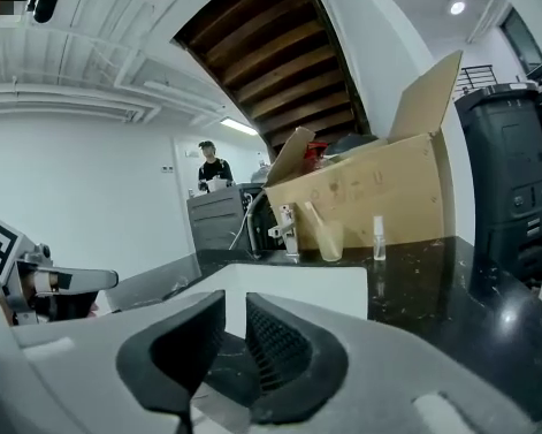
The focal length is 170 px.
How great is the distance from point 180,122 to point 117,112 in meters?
1.036

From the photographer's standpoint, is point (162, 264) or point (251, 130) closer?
point (162, 264)

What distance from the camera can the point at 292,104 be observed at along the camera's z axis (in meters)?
1.770

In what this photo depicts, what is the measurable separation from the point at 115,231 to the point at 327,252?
7.380ft

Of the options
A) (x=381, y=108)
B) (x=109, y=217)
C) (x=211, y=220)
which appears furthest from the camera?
(x=109, y=217)

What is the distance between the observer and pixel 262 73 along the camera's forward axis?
4.909 feet

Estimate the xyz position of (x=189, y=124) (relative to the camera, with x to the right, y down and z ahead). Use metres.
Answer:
(-1.343, -1.584, 2.512)

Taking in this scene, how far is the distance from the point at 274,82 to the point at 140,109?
168.0 cm

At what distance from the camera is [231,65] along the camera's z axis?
1.405 m

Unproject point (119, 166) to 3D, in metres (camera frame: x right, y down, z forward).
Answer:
(-1.870, -0.637, 1.606)

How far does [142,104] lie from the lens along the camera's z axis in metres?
1.510

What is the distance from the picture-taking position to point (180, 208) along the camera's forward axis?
235.1 centimetres

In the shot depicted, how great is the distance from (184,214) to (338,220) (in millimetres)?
2420

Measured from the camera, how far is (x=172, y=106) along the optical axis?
1.883 metres

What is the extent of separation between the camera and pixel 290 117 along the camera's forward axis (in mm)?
1916

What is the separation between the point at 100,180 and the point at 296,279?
233.1 centimetres

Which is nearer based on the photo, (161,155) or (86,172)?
(86,172)

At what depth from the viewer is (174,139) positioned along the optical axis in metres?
2.298

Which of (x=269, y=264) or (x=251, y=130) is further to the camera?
(x=251, y=130)

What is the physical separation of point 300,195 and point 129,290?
0.617 meters

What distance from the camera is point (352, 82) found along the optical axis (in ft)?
5.185

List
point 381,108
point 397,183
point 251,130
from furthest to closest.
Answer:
point 251,130, point 381,108, point 397,183

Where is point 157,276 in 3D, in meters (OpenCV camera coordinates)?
(-0.385, 0.215, 0.504)
